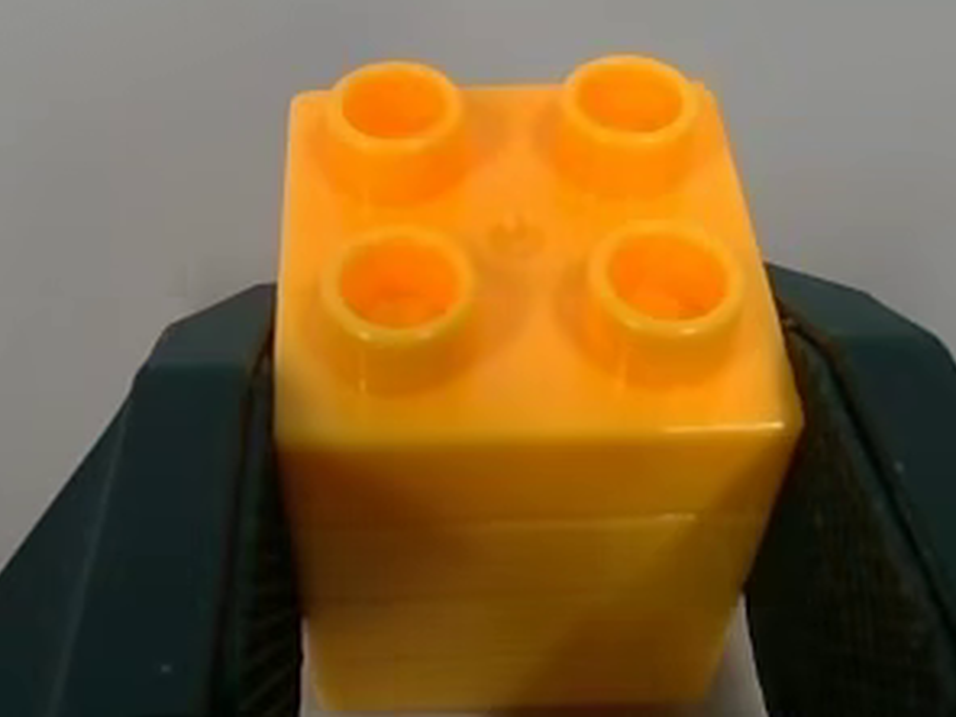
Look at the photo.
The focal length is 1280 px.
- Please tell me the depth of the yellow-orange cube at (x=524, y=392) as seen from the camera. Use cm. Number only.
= 7.6
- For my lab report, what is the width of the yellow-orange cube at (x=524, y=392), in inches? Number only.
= 1.2
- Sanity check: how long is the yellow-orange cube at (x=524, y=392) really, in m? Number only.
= 0.045
